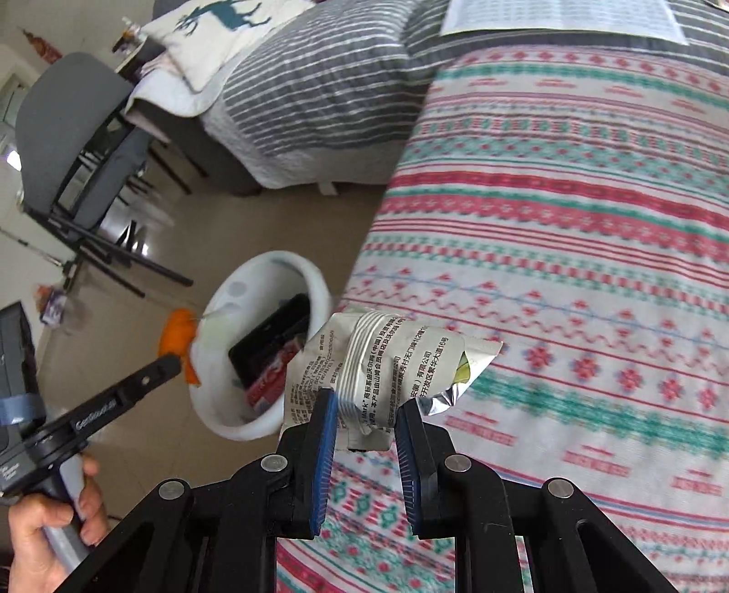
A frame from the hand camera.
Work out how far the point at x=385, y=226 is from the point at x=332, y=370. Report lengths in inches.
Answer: 5.8
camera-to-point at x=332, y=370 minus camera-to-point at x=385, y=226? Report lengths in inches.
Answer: -4.6
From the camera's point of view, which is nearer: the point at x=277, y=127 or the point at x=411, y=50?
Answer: point at x=411, y=50
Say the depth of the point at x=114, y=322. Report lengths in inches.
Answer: 45.6
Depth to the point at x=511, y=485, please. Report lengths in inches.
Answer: 2.6
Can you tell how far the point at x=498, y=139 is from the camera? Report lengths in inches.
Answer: 8.6
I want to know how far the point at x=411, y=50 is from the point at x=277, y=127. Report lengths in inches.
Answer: 12.4
